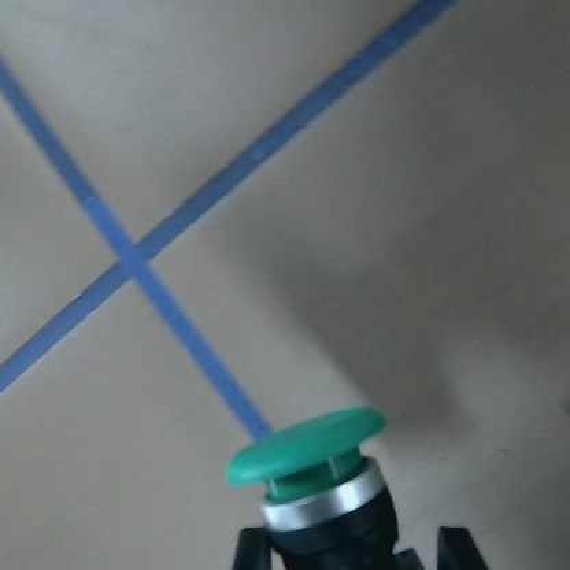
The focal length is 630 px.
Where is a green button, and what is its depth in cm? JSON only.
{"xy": [311, 455], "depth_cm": 15.4}
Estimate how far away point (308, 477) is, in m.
0.16
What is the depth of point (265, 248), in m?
0.28
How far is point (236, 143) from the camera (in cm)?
27.4
